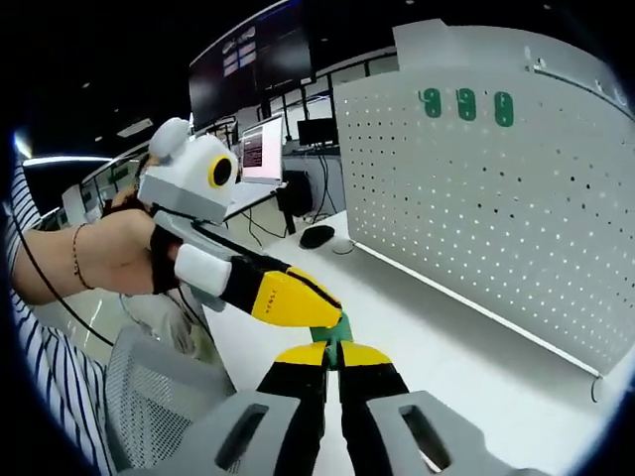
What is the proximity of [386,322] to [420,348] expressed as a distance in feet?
0.239

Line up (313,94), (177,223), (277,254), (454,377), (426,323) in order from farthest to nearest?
(313,94)
(277,254)
(426,323)
(454,377)
(177,223)

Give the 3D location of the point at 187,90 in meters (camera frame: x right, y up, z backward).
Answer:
(-3.002, 3.212, -2.725)

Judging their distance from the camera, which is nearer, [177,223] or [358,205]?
[177,223]

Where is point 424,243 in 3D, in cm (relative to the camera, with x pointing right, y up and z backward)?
(16.7, 0.0, -34.6)

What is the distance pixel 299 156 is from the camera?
8.377 feet

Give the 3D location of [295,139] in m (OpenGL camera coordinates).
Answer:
(-0.834, 2.499, -4.549)

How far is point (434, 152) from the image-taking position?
259 mm

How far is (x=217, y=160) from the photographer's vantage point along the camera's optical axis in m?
0.132

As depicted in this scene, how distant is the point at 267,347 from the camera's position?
0.296 metres

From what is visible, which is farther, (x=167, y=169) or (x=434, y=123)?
(x=434, y=123)

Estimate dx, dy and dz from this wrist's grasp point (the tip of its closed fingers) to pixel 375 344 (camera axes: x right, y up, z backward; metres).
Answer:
(0.056, -0.095, -0.155)

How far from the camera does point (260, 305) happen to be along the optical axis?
10.3cm

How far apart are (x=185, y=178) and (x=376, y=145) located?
319mm

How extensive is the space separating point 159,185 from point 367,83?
34.8cm

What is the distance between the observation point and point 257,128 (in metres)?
0.690

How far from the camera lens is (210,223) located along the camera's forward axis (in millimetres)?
163

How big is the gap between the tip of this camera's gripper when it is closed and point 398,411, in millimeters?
82

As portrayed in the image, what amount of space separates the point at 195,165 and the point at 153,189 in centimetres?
3.7

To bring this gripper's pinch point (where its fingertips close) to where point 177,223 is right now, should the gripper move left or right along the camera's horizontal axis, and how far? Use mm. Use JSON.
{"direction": "left", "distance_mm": 106}

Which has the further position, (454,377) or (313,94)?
(313,94)

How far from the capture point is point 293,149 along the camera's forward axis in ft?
9.902

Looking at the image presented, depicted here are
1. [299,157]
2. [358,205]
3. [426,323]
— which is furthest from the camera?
[299,157]

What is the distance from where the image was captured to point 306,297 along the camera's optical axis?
110 millimetres

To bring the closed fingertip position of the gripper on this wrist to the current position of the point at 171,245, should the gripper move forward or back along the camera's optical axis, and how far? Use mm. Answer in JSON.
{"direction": "back", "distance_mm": 24}

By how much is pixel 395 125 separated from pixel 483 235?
0.716 ft

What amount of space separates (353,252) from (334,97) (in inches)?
13.95
